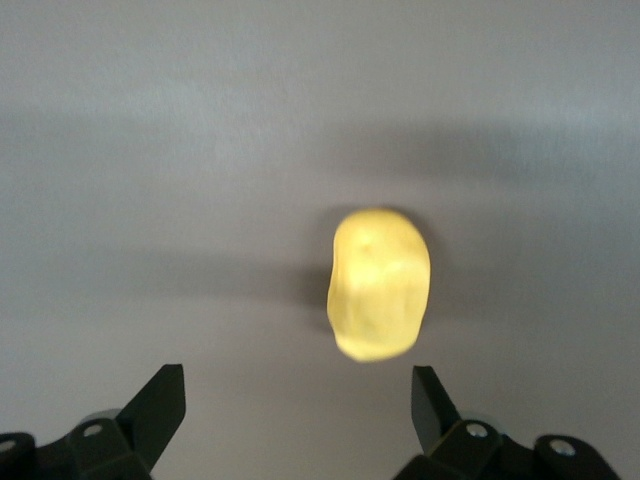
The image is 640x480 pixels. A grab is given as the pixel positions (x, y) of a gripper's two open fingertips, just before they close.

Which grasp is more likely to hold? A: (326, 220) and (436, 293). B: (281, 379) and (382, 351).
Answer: A

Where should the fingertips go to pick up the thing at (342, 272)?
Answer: [[314, 271], [439, 284]]

